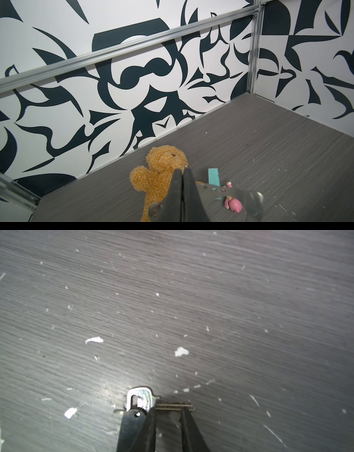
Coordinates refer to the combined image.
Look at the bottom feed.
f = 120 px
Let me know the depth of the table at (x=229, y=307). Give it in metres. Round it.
0.10 m

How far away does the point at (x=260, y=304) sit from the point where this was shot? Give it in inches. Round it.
4 in

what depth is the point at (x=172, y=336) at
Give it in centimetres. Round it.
10 cm

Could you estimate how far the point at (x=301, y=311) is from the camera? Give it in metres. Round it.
0.10 m

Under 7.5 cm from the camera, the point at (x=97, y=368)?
no

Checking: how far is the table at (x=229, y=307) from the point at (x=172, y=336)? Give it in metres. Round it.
0.05 m

